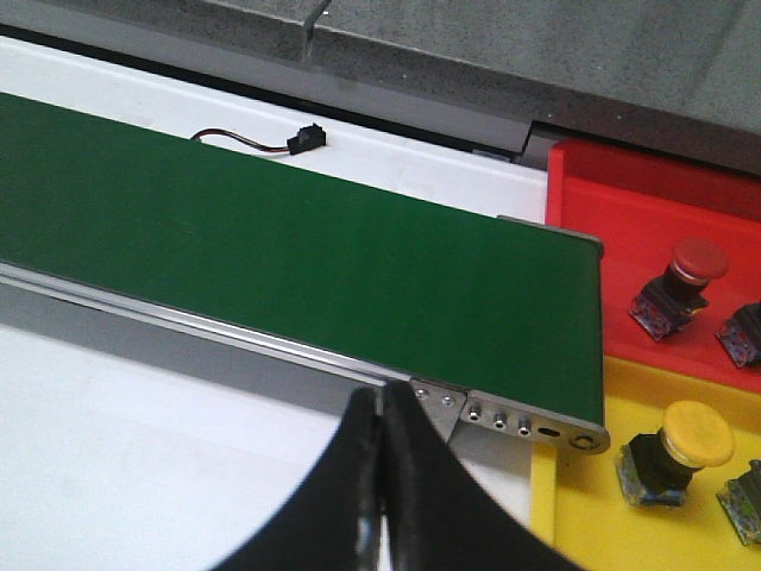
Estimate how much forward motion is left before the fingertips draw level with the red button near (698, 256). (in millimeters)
293 millimeters.
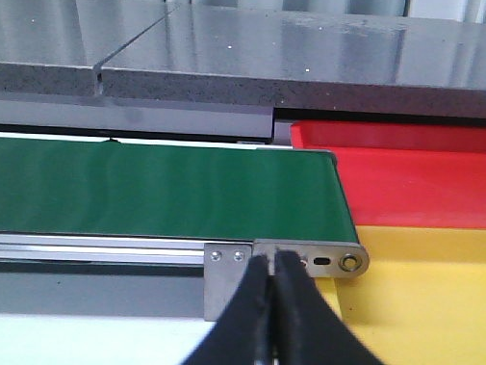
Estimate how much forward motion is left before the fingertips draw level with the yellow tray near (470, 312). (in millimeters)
206 millimeters.
